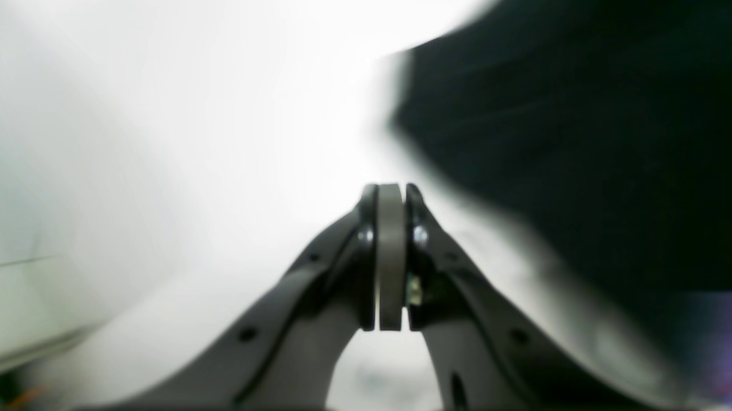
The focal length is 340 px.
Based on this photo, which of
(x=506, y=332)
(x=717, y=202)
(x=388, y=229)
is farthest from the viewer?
(x=717, y=202)

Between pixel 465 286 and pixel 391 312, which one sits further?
pixel 391 312

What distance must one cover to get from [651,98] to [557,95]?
0.05 metres

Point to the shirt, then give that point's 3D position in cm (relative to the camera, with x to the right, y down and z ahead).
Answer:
(608, 136), at (14.7, -4.2, 20.0)

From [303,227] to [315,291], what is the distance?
0.642 feet

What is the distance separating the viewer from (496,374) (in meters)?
0.06

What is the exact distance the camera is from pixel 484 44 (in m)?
0.21

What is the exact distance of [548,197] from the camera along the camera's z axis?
21.5 cm

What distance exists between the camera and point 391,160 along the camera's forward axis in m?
0.24

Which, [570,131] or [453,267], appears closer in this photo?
[453,267]

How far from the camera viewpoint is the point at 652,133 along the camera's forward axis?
19.1 centimetres

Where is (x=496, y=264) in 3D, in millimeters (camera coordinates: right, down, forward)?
(89, 40, 229)

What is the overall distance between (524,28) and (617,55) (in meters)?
0.06

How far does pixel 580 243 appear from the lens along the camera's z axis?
0.21 m

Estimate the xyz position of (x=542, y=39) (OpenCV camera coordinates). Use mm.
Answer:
(106, -100, 200)

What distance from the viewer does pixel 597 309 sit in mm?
212

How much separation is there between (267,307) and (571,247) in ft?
0.69

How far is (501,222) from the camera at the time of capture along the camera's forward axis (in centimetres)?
22.5
